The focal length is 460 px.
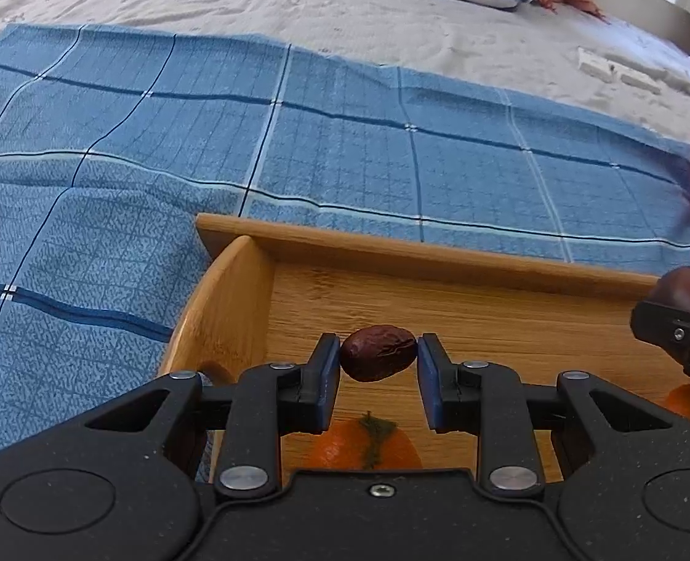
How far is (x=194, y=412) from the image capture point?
0.089 m

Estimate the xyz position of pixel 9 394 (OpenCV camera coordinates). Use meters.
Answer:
(-0.150, 0.055, 0.161)

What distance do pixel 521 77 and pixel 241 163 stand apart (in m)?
0.423

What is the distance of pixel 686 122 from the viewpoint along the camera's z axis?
60.0cm

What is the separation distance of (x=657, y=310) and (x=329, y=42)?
1.454 feet

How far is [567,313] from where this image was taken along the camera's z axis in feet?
0.812

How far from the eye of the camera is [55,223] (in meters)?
0.219

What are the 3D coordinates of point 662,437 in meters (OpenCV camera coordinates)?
(0.053, 0.029, 0.061)

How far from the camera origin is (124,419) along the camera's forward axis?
0.081 meters

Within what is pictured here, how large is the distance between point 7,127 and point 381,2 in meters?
0.583

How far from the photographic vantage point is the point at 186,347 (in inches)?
6.37

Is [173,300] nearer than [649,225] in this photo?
Yes

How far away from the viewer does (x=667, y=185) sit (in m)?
0.398

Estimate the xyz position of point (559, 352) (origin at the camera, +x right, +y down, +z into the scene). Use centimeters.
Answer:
(11.6, 4.1, 22.9)

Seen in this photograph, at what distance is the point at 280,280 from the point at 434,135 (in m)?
0.202

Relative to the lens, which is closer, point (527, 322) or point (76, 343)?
point (76, 343)

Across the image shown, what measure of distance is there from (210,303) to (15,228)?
0.144 meters

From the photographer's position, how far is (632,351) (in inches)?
9.31

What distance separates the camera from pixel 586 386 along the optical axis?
86 mm

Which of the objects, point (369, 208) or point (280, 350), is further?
point (369, 208)

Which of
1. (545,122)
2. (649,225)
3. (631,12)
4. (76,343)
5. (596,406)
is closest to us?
(596,406)

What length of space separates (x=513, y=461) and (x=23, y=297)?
22.5cm

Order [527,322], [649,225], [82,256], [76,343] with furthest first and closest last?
[649,225], [527,322], [82,256], [76,343]
